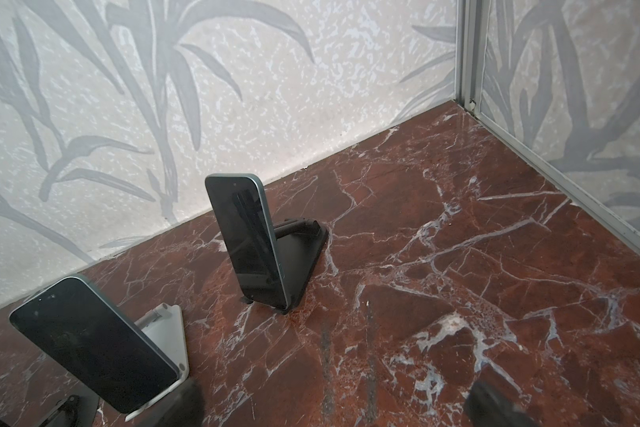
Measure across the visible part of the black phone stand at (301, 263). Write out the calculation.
Real size ≈ 9.3 cm
Edge pixels: (300, 219), (303, 295)
Apparent size = √((303 − 300)² + (295 − 219)²) = 76 px
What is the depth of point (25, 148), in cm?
40.7
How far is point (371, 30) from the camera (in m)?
0.40
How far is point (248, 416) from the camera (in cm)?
27.3
